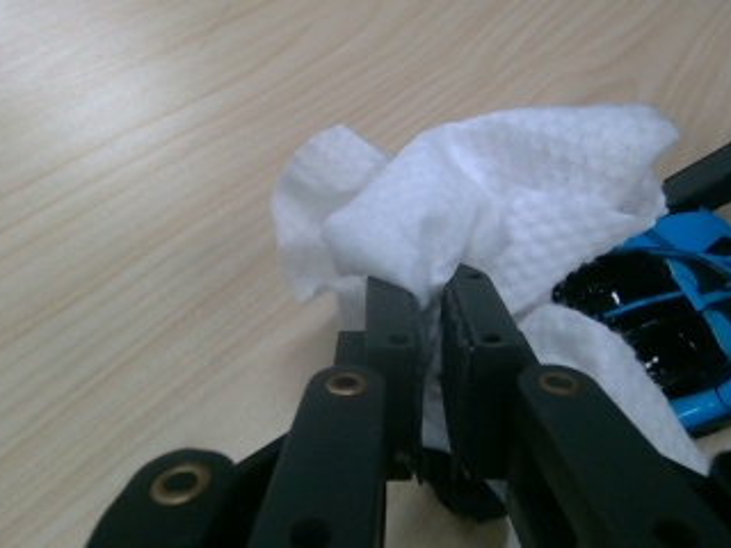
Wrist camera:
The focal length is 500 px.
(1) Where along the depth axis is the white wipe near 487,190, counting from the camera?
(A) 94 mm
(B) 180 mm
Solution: A
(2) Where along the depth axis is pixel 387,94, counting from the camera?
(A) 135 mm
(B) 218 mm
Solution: B
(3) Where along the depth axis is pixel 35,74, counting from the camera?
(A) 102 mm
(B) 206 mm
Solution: B
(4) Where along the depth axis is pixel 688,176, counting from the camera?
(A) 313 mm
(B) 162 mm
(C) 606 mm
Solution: B
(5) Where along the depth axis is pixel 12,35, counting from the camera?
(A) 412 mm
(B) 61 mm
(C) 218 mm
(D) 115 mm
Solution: C
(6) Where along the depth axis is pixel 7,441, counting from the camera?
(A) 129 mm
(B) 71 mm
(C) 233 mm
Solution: A
